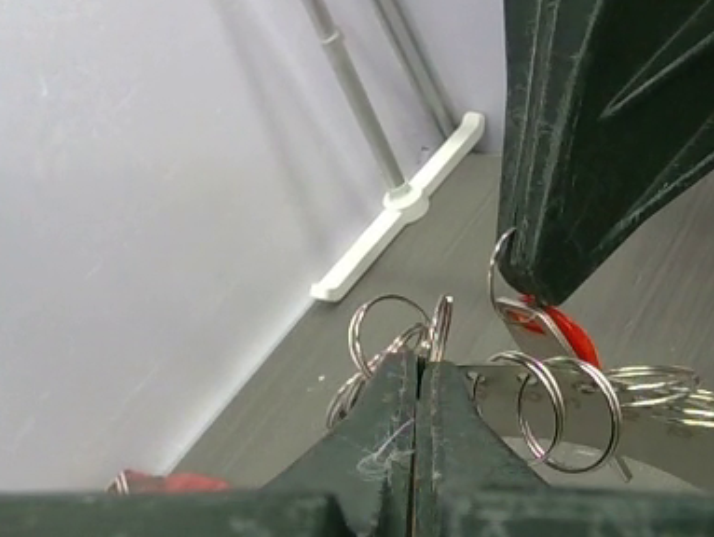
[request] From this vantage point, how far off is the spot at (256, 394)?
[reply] approx. 851 millimeters
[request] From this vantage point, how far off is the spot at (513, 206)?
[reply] approx. 144 millimeters
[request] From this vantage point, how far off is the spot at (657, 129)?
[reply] approx. 145 millimeters
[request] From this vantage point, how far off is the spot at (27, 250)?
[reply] approx. 734 millimeters
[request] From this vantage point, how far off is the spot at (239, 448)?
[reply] approx. 796 millimeters
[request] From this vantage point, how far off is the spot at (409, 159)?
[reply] approx. 1058 millimeters
